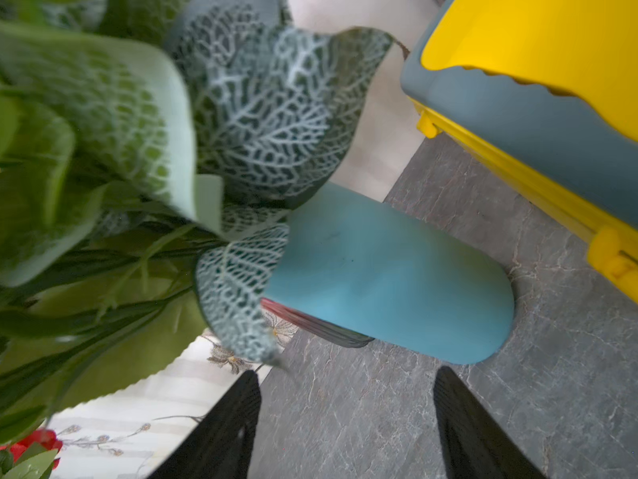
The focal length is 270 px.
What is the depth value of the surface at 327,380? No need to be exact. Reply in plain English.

Looks like 41 cm.

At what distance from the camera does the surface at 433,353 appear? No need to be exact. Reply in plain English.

I'd estimate 21 cm.

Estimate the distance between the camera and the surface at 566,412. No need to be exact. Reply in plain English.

17 cm from the camera.

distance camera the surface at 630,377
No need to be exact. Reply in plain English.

15 cm or so.

